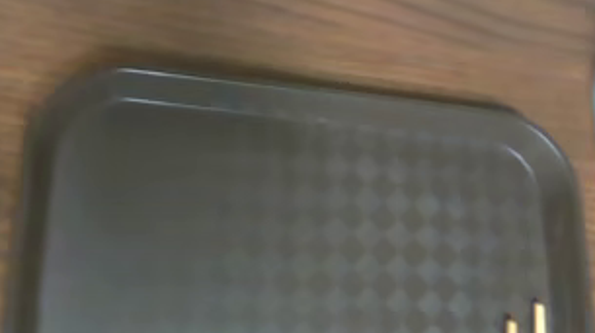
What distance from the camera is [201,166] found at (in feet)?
1.03

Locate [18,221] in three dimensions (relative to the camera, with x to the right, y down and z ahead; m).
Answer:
(-0.128, 0.025, 0.276)

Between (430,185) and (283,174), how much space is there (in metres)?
0.08

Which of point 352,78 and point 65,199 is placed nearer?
point 65,199

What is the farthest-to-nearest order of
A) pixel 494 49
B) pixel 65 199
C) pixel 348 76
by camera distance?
pixel 494 49 > pixel 348 76 > pixel 65 199

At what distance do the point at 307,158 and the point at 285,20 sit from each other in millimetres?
79

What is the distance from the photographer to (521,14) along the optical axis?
1.350 ft

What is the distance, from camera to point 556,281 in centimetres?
37.0

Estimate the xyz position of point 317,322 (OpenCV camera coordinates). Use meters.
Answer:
(0.008, 0.077, 0.317)

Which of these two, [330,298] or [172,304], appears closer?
[172,304]

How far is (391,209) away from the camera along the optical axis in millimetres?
346

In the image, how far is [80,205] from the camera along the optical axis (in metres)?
0.29

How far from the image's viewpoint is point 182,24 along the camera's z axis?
1.084 feet

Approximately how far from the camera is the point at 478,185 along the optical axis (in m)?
0.37

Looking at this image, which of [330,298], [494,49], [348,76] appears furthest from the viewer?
[494,49]

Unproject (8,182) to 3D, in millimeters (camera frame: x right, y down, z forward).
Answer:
(-135, 7, 280)

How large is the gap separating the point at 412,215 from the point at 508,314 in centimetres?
7.4

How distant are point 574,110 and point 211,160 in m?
0.23

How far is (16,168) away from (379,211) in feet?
0.61

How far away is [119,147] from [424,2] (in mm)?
202

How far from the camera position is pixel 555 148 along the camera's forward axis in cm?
37.9

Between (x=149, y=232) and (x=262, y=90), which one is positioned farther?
(x=262, y=90)

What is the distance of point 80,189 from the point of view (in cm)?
29.1
